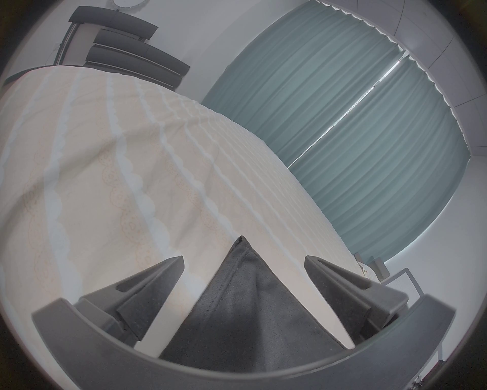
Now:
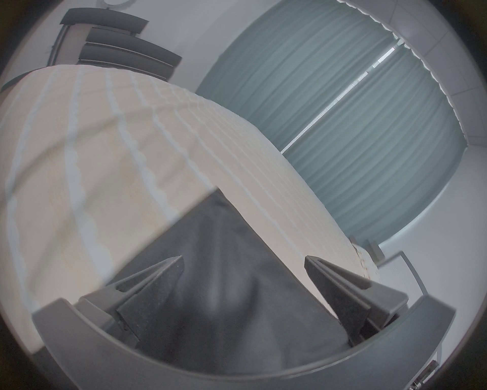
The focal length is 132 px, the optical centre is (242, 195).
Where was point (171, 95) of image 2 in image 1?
[181, 108]
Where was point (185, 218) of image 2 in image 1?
[212, 289]
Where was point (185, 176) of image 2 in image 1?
[205, 225]
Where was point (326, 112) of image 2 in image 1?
[334, 128]
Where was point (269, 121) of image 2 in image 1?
[276, 135]
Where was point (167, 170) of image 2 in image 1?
[182, 219]
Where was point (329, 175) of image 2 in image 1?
[335, 191]
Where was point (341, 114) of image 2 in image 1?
[348, 130]
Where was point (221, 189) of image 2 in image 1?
[245, 235]
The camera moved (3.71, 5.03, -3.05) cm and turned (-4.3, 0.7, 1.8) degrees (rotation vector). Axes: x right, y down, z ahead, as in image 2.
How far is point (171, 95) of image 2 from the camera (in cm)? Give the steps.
Match in image 1: (181, 108)
Lens distortion: too large to triangulate
Estimated depth ≈ 31.5 cm
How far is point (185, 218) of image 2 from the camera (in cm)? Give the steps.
Match in image 1: (212, 289)
Lens distortion: too large to triangulate
Estimated depth ≈ 13.5 cm
